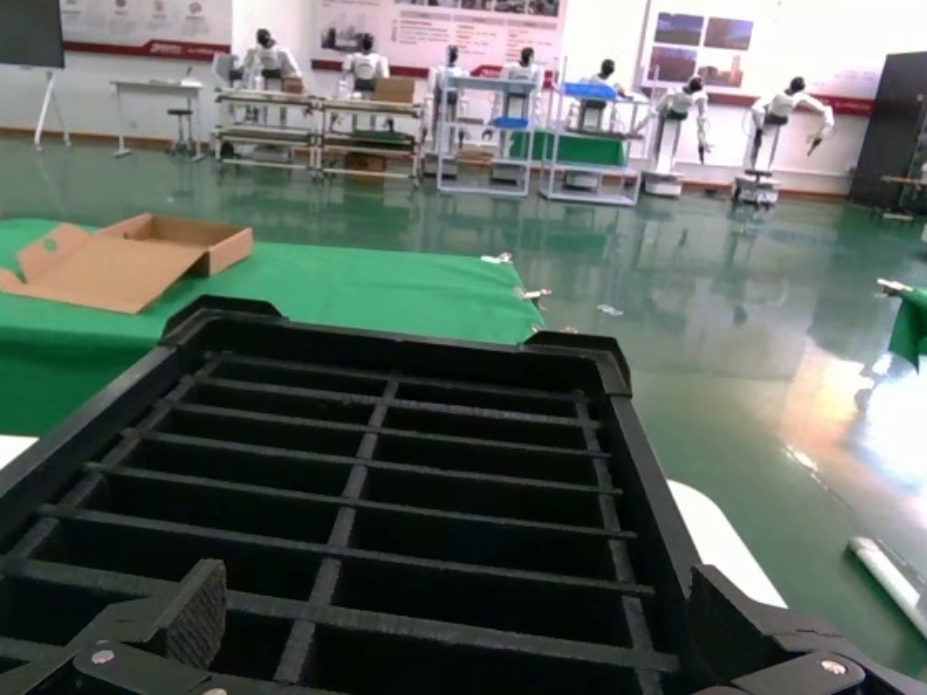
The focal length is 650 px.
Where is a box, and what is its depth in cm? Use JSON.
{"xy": [235, 247], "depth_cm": 127.1}
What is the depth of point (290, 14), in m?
7.273
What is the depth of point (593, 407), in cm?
47.0
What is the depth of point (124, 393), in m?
0.385
